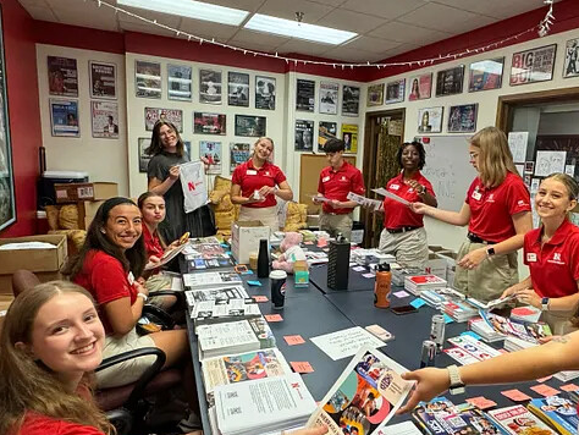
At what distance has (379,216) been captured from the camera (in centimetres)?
598

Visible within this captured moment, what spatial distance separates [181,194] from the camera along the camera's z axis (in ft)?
12.7

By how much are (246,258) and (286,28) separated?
10.1 ft

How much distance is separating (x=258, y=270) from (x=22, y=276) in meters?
1.16

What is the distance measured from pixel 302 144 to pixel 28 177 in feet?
11.1

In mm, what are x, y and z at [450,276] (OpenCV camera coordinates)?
(1533, 560, 3548)

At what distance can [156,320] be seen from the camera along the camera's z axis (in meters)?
2.56

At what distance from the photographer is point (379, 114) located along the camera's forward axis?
19.5ft

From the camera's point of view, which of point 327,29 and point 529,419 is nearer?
point 529,419

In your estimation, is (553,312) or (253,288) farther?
(253,288)

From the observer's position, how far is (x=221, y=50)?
562cm

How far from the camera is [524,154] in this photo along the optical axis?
12.0 ft

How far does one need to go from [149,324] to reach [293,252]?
1.01m

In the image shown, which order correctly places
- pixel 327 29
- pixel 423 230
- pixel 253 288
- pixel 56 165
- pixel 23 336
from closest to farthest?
1. pixel 23 336
2. pixel 253 288
3. pixel 423 230
4. pixel 327 29
5. pixel 56 165

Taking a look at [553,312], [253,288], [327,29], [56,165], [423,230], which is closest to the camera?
[553,312]

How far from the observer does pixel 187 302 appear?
7.02 feet

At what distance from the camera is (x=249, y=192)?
3792 mm

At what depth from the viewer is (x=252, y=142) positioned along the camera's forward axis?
5.98 metres

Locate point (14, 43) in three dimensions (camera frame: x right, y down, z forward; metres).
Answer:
(-2.62, -1.69, 4.32)

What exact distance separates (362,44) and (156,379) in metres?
4.51

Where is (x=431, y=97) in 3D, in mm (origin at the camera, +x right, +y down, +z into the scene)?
(1800, -1496, 4747)

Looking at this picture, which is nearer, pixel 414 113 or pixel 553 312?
pixel 553 312

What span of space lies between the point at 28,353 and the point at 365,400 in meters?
0.86
